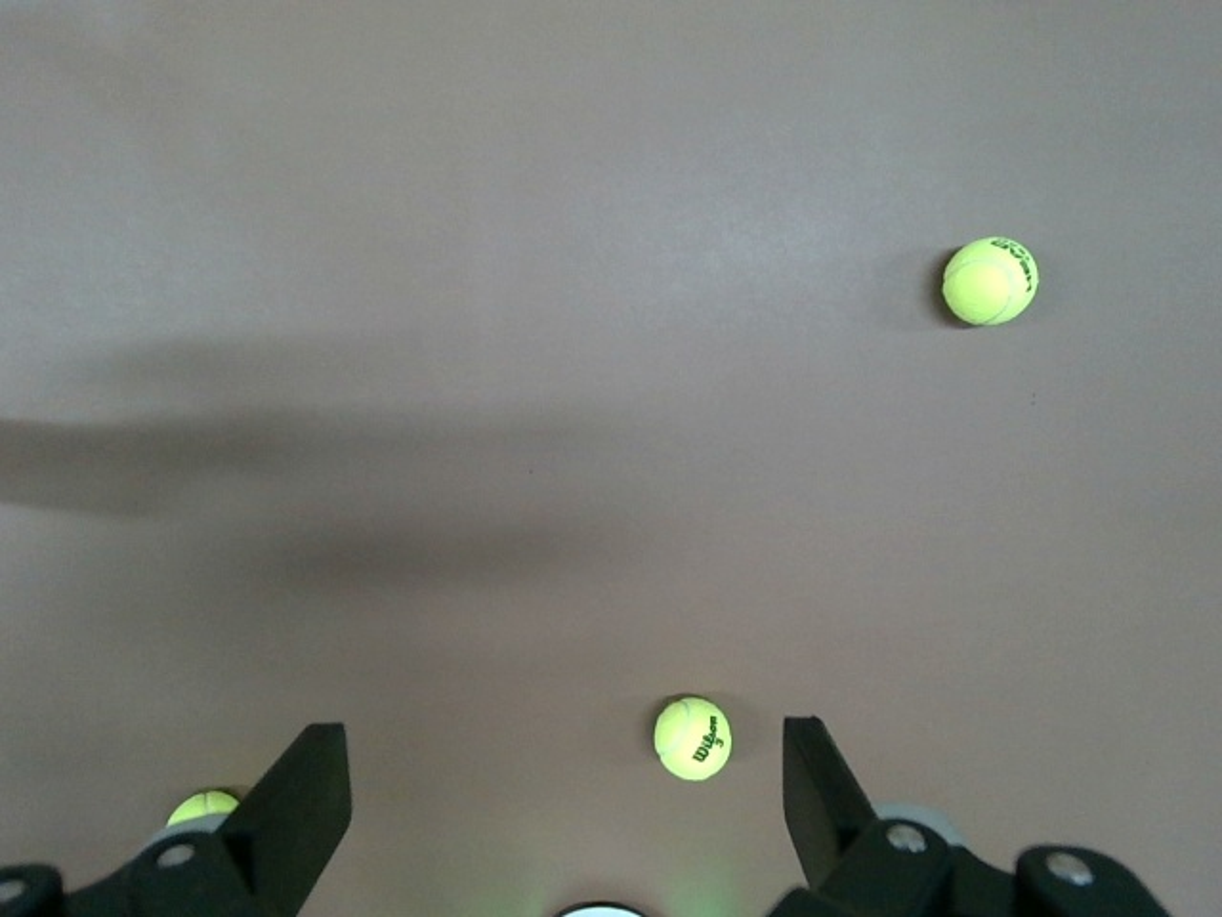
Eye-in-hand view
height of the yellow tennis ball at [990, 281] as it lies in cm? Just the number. 5.8
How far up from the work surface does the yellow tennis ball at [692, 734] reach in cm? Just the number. 5.5
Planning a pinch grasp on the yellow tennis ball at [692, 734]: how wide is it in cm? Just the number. 6.5
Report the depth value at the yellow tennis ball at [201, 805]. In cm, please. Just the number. 70.1
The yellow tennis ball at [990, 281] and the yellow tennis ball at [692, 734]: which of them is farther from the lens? yellow tennis ball at [692, 734]
